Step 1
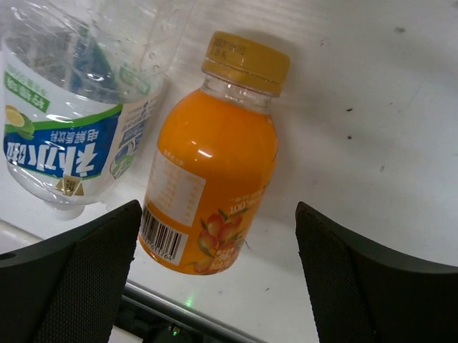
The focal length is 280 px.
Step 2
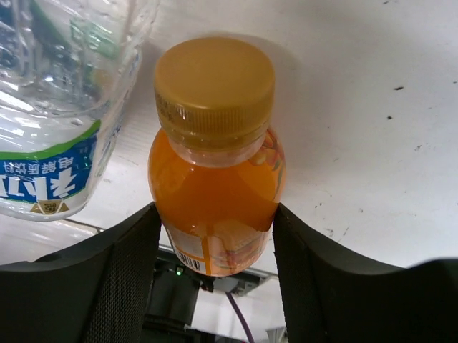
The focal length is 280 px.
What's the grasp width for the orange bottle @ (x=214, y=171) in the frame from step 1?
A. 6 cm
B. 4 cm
A. 6 cm
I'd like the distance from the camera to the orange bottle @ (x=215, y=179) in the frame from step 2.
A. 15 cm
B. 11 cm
B. 11 cm
